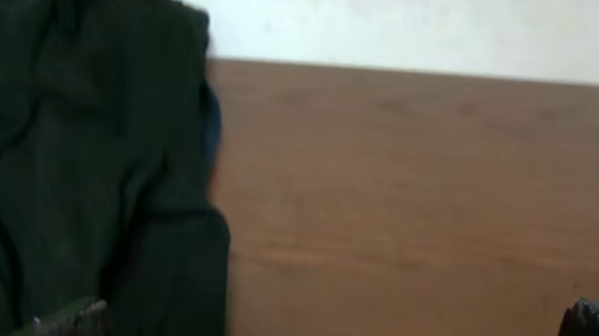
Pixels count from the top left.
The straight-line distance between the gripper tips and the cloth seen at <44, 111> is 30.3 cm.
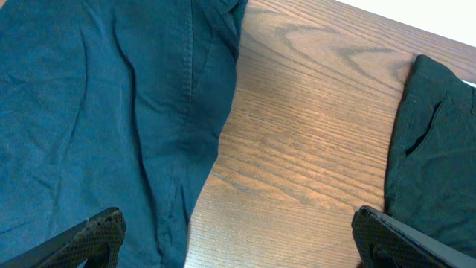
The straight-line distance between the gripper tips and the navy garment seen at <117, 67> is 22.5 cm.
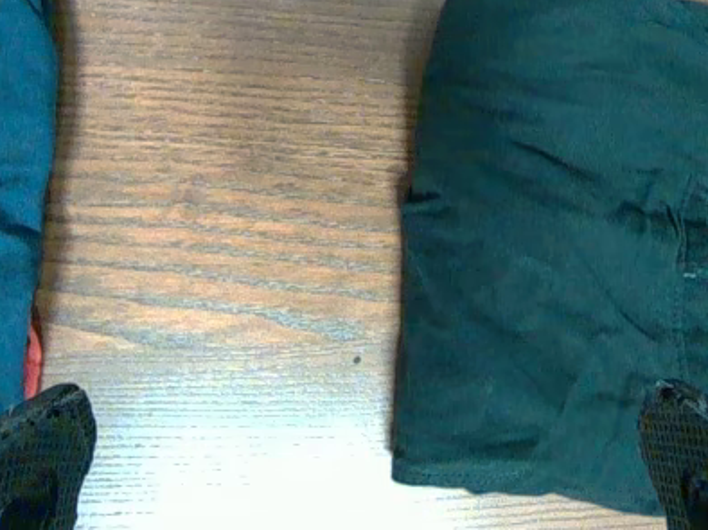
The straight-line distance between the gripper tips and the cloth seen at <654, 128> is 30.2 cm.
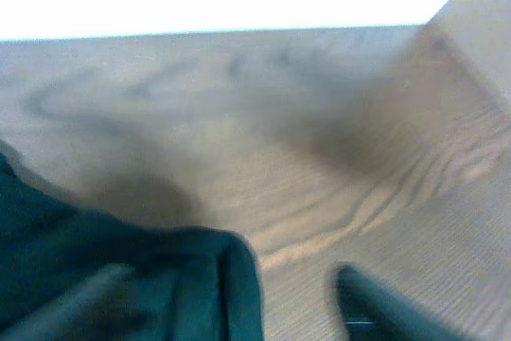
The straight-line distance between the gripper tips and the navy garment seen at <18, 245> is 23.2 cm.
